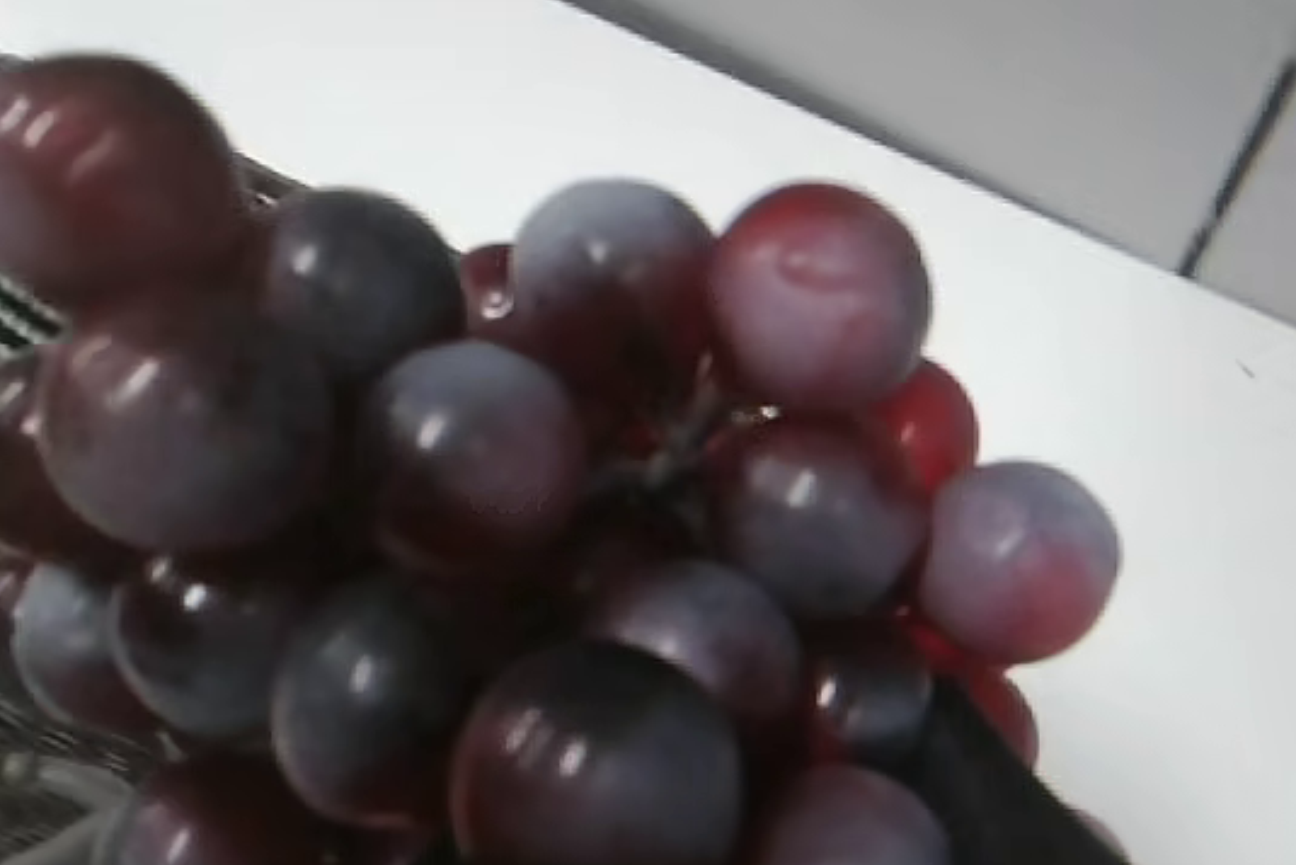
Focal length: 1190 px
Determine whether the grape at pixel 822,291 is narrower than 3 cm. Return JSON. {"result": true}
